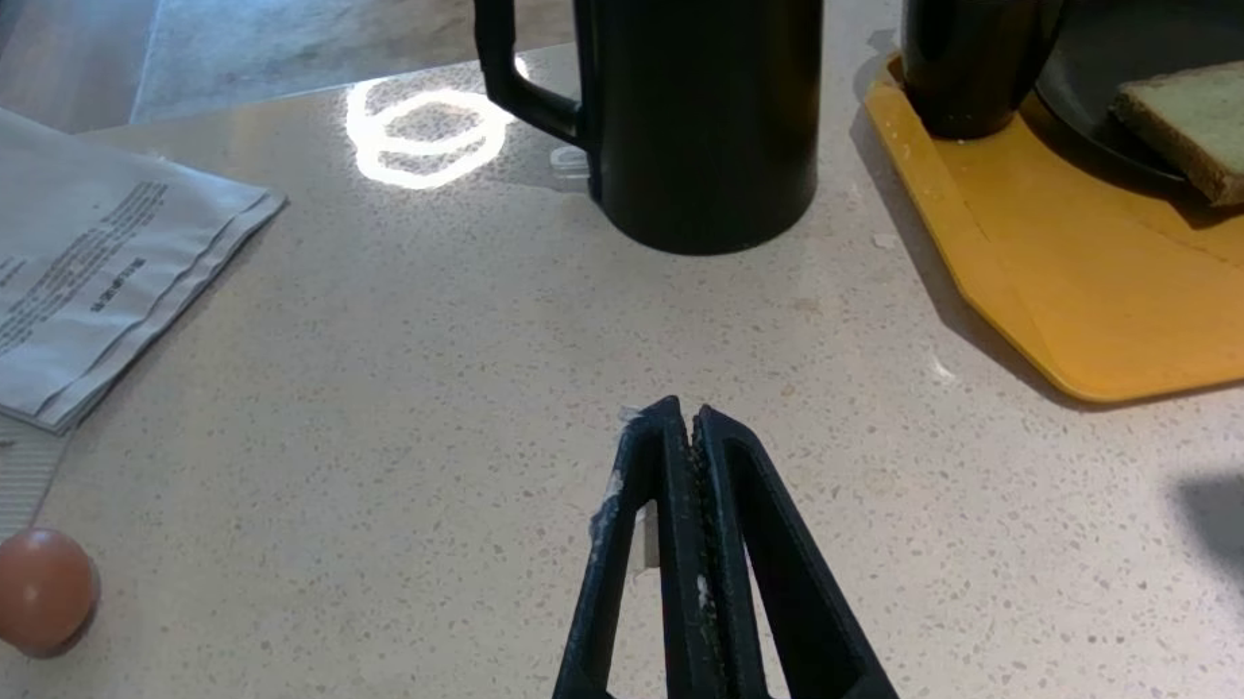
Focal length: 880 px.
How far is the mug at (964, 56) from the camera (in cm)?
48.3
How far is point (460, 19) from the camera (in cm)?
226.2
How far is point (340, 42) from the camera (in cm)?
227.0
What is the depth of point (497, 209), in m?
0.570
